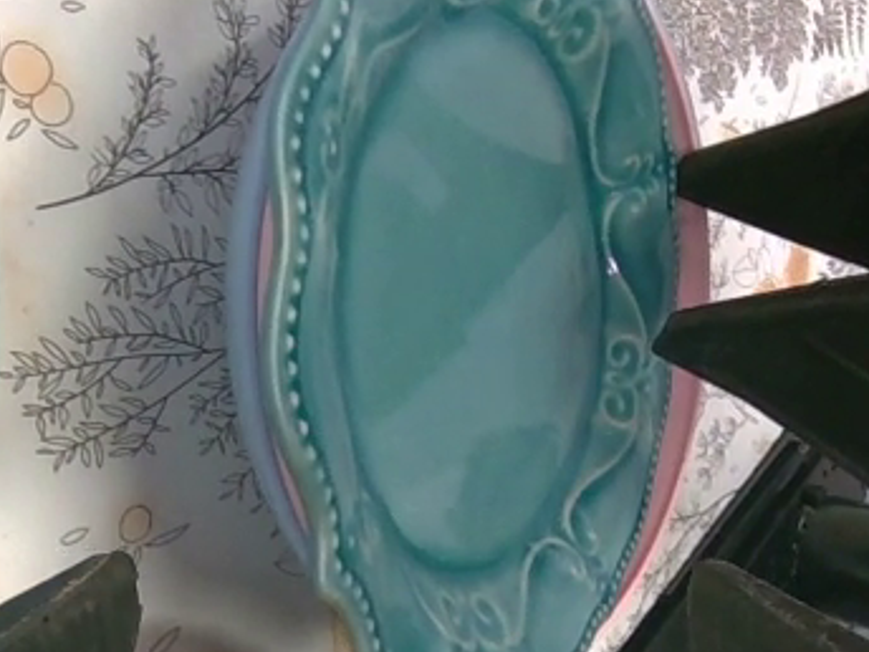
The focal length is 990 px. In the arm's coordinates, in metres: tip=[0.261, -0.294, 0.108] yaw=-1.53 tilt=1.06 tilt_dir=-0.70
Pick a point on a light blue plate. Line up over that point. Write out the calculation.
Light blue plate: pixel (476, 170)
Going straight down, the gripper lands at: (83, 496)
Error right in the image ≈ 0.096 m
Error up in the image ≈ 0.072 m
Image right, in the arm's axes = (cos(yaw), sin(yaw)) = (cos(-1.53), sin(-1.53)) = (0.041, -0.999)
Image up, in the arm's axes = (-sin(yaw), cos(yaw)) = (0.999, 0.041)
Move = error right * image right + error up * image up = 0.096 * (0.041, -0.999) + 0.072 * (0.999, 0.041) = (0.076, -0.093) m
Target = tip + move = (0.261, -0.294) + (0.076, -0.093) = (0.337, -0.387) m
Distance to move = sqrt(0.076^2 + (-0.093)^2) = 0.120 m
Lined up already (within 0.02 m)? 0.120 >= 0.02, so no
